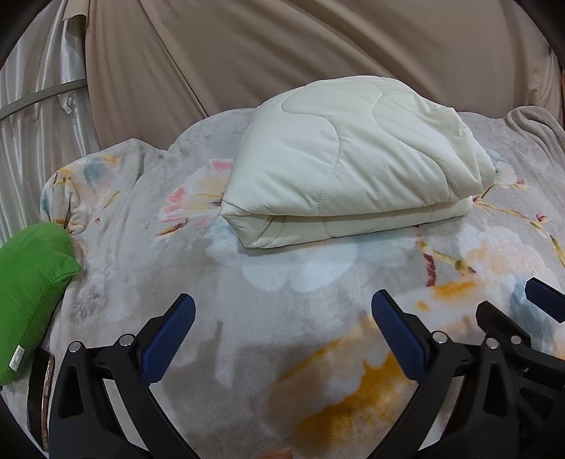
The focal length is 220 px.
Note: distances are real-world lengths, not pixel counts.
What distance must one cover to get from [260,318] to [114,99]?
691 millimetres

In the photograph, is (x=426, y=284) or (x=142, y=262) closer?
(x=426, y=284)

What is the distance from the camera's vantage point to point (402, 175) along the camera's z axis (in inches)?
5.01

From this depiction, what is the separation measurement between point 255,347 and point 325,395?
56 millimetres

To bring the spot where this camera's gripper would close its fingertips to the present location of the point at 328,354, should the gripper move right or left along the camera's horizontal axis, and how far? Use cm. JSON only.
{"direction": "right", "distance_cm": 3.0}

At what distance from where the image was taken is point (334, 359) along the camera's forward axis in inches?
4.45

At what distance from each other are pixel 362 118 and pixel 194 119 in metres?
0.475

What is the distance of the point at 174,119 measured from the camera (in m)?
0.469

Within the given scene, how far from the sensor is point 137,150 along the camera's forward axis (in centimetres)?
46.3

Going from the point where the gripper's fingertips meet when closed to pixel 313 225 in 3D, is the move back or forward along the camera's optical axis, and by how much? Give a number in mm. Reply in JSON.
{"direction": "forward", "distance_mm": 39}

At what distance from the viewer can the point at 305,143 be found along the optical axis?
0.146 m

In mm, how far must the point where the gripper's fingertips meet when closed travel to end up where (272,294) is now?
36

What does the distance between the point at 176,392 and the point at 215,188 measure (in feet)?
0.899

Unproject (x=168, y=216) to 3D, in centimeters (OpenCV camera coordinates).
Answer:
(-17.1, -2.1, 30.2)

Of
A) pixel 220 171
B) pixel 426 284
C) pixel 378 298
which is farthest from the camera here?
pixel 220 171

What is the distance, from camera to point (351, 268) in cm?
16.7

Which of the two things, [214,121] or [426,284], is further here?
[214,121]

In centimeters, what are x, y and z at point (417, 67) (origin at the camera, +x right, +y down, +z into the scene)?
(30.8, -36.3, 31.0)

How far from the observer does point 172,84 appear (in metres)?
0.398

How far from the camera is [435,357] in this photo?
5.2cm

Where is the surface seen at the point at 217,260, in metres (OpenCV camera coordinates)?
(-0.061, 0.029, 0.205)

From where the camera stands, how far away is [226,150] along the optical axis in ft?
1.298

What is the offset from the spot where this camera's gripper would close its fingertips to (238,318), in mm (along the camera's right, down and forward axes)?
(-31, 30, 19)

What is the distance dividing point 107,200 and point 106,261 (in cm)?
22.5

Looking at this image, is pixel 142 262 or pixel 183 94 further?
pixel 183 94

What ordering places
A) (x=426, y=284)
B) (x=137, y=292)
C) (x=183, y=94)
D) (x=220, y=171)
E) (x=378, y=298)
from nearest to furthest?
(x=378, y=298)
(x=426, y=284)
(x=137, y=292)
(x=220, y=171)
(x=183, y=94)

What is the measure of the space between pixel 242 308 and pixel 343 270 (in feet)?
0.278
